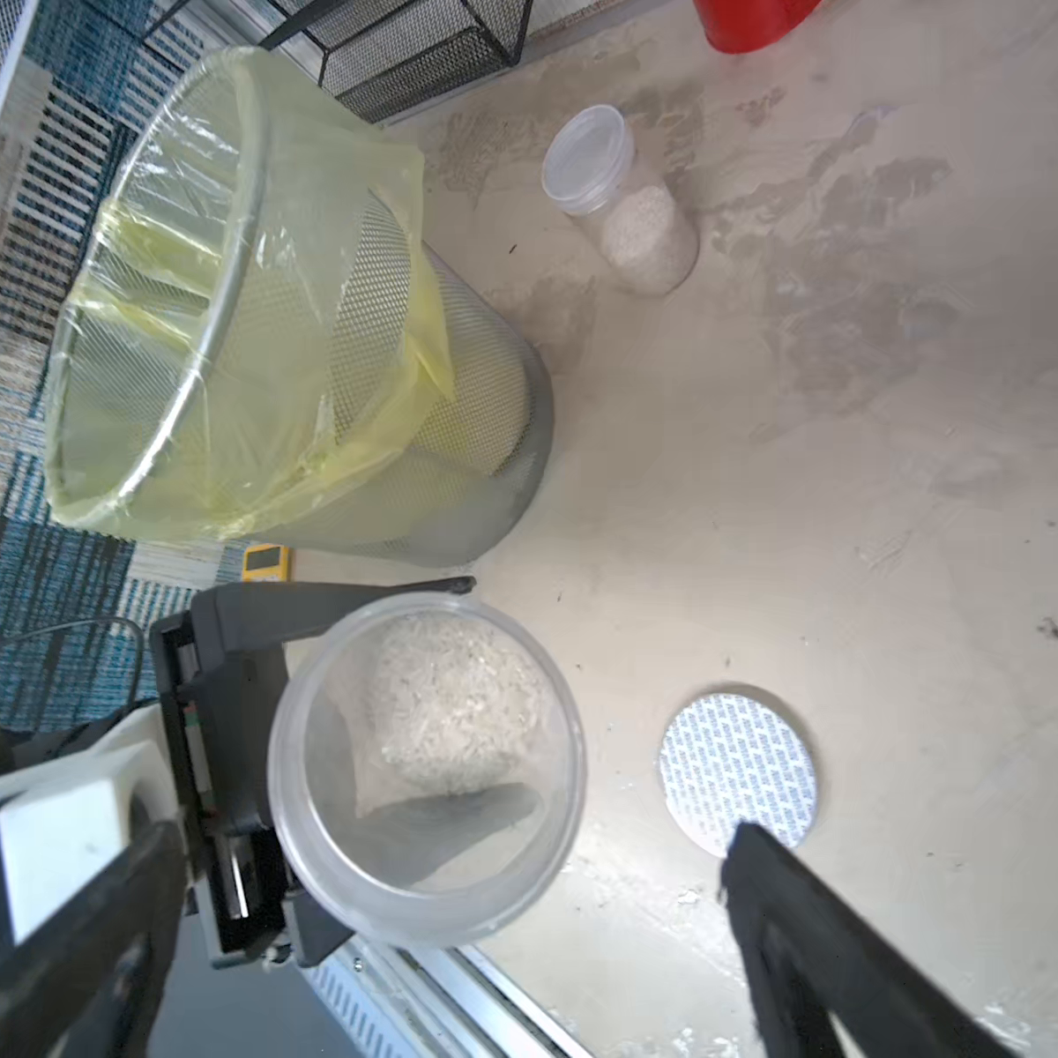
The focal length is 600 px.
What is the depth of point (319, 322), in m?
0.28
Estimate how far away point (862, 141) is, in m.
0.36
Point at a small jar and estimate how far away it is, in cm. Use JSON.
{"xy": [604, 185], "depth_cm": 34.5}
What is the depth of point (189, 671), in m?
0.19
